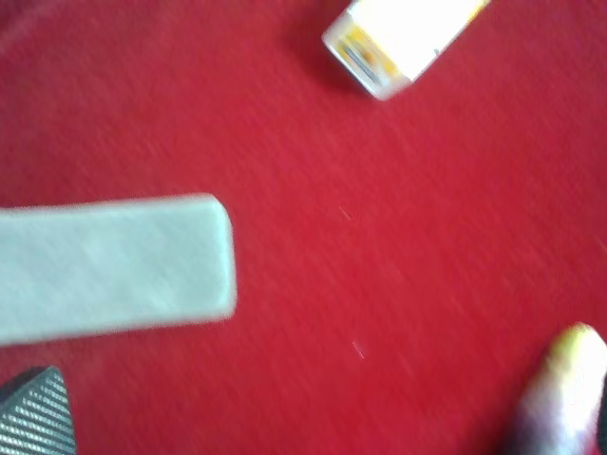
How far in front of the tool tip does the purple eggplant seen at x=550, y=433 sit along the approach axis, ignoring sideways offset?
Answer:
17.2 cm.
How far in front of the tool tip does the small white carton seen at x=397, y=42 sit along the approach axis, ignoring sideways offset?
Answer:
22.7 cm.
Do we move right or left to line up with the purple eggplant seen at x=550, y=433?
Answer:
Right.
